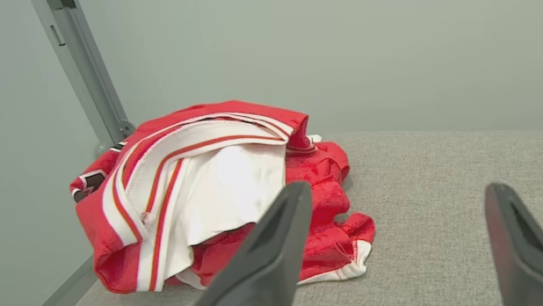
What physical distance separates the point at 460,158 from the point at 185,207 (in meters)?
0.25

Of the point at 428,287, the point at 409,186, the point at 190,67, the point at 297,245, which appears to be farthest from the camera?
the point at 190,67

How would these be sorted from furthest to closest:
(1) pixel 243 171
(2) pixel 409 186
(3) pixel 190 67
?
1. (3) pixel 190 67
2. (2) pixel 409 186
3. (1) pixel 243 171

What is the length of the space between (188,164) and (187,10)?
1.836 feet

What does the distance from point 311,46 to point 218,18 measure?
17.2 cm

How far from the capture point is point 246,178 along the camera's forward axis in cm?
30.5

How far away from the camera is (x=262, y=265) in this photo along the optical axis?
0.08m

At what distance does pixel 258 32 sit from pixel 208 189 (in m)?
0.53

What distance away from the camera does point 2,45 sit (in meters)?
0.73

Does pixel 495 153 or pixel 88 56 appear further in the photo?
pixel 88 56

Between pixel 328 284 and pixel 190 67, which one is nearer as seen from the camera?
pixel 328 284

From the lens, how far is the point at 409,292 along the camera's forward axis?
26.0cm

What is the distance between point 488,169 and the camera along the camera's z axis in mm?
352

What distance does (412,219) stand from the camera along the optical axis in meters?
0.32

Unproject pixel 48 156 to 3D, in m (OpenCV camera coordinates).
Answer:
(-0.356, 0.007, 0.797)

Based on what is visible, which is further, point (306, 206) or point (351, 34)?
point (351, 34)

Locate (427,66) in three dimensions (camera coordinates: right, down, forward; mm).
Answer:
(260, -149, 694)

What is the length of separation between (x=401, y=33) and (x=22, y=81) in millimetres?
596

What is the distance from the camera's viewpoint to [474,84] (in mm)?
676

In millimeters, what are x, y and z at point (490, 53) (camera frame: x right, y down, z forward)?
(349, -165, 640)

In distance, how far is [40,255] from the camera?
77.5 cm

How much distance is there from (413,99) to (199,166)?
0.51 meters

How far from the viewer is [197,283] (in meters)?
0.33
